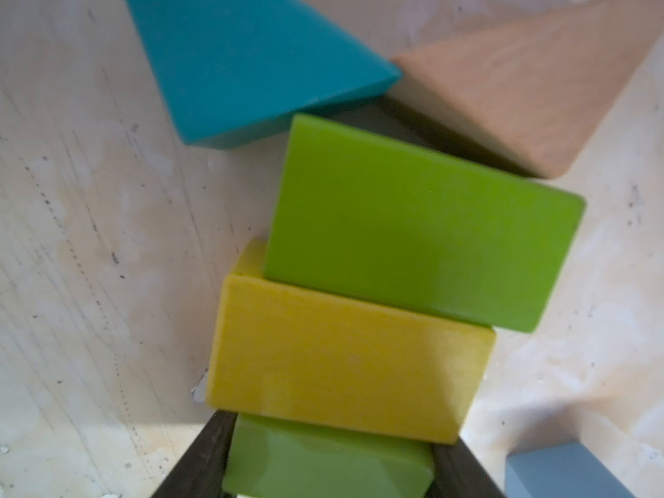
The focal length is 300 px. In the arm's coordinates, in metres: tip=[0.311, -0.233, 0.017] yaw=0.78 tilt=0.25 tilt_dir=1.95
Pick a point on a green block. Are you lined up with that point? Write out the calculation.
Green block: at (325, 469)
Spot straight below the gripper: (322, 420)
Error right in the picture: about -0.001 m
Error up in the picture: about 0.008 m, after correcting for the viewing angle (in raw pixels, the point is below the landing spot)
Picture right, in the arm's axes = (cos(yaw), sin(yaw)) = (cos(0.78), sin(0.78)) = (0.711, 0.703)
Picture up, in the arm's axes = (-sin(yaw), cos(yaw)) = (-0.703, 0.711)
Move = error right * picture right + error up * picture up = -0.001 * (0.711, 0.703) + 0.008 * (-0.703, 0.711) = (-0.006, 0.005) m
Target = tip + move = (0.311, -0.233) + (-0.006, 0.005) = (0.305, -0.228) m
Distance to move = sqrt((-0.006)^2 + 0.005^2) = 0.008 m
Lined up (within 0.02 m)? 0.008 < 0.02, so yes
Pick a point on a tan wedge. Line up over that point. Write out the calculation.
Tan wedge: at (542, 82)
Spot straight below the gripper: (322, 420)
Error right in the picture: about 0.038 m
Error up in the picture: about 0.086 m
Picture right, in the arm's axes = (cos(yaw), sin(yaw)) = (cos(0.78), sin(0.78)) = (0.711, 0.703)
Picture up, in the arm's axes = (-sin(yaw), cos(yaw)) = (-0.703, 0.711)
Move = error right * picture right + error up * picture up = 0.038 * (0.711, 0.703) + 0.086 * (-0.703, 0.711) = (-0.033, 0.088) m
Target = tip + move = (0.311, -0.233) + (-0.033, 0.088) = (0.278, -0.145) m
Distance to move = sqrt((-0.033)^2 + 0.088^2) = 0.094 m
Lined up before moving (within 0.02 m)? 0.094 >= 0.02, so no
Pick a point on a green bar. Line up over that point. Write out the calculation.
Green bar: at (416, 228)
Spot straight below the gripper: (322, 420)
Error right in the picture: about 0.015 m
Error up in the picture: about 0.061 m
Picture right, in the arm's axes = (cos(yaw), sin(yaw)) = (cos(0.78), sin(0.78)) = (0.711, 0.703)
Picture up, in the arm's axes = (-sin(yaw), cos(yaw)) = (-0.703, 0.711)
Move = error right * picture right + error up * picture up = 0.015 * (0.711, 0.703) + 0.061 * (-0.703, 0.711) = (-0.032, 0.054) m
Target = tip + move = (0.311, -0.233) + (-0.032, 0.054) = (0.279, -0.179) m
Distance to move = sqrt((-0.032)^2 + 0.054^2) = 0.063 m
Lined up before moving (within 0.02 m)? 0.063 >= 0.02, so no
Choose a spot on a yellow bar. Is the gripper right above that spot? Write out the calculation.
Yellow bar: at (348, 359)
Spot straight below the gripper: (322, 420)
Error right in the picture: about 0.003 m
Error up in the picture: about 0.036 m
Picture right, in the arm's axes = (cos(yaw), sin(yaw)) = (cos(0.78), sin(0.78)) = (0.711, 0.703)
Picture up, in the arm's axes = (-sin(yaw), cos(yaw)) = (-0.703, 0.711)
Move = error right * picture right + error up * picture up = 0.003 * (0.711, 0.703) + 0.036 * (-0.703, 0.711) = (-0.023, 0.028) m
Target = tip + move = (0.311, -0.233) + (-0.023, 0.028) = (0.288, -0.205) m
Distance to move = sqrt((-0.023)^2 + 0.028^2) = 0.036 m
Lined up (within 0.02 m)? 0.036 >= 0.02, so no
